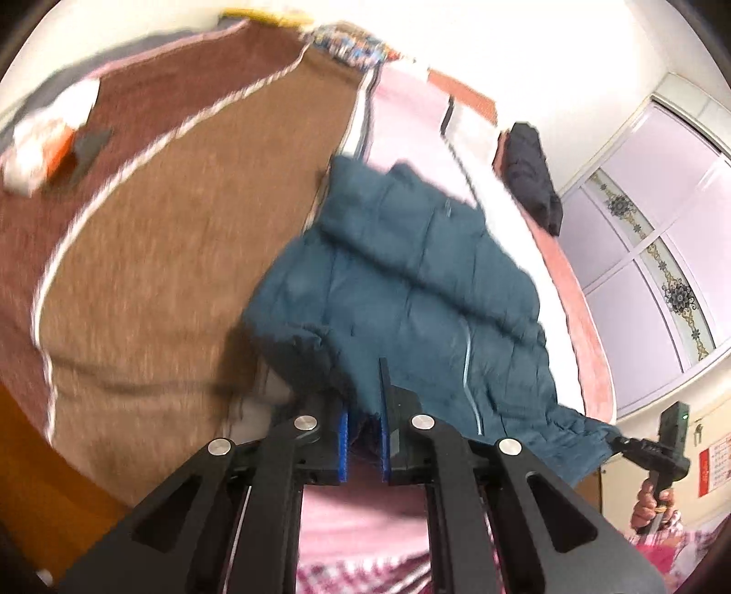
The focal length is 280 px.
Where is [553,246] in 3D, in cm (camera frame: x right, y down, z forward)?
(83.6, -24.3, 103.3)

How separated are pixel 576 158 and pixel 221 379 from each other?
2501mm

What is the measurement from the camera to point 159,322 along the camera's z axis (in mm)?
218

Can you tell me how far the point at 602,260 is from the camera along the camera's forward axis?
54.91 inches

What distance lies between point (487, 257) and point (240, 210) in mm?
425

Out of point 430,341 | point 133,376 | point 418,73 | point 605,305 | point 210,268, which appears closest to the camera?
point 133,376

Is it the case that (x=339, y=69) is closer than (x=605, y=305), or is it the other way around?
(x=339, y=69)

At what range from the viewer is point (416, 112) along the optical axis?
3.468ft

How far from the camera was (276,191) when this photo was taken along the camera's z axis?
1.212 feet

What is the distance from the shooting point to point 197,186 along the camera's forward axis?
0.305 m

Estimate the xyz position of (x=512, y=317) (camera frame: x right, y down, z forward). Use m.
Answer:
(0.261, 0.028, 0.449)

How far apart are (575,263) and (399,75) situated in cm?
166.3

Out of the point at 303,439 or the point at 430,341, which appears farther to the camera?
the point at 430,341

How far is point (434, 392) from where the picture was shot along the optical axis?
0.291 meters

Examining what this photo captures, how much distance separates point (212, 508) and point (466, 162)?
119.5 centimetres

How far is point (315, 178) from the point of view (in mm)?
430

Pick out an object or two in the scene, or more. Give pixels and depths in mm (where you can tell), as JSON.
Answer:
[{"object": "dark teal padded jacket", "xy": [411, 283], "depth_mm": 360}, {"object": "black garment", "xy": [530, 173], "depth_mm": 1082}, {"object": "white-orange packet", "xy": [41, 141]}, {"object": "brown blanket", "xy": [160, 251], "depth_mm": 245}]

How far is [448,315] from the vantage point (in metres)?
0.374
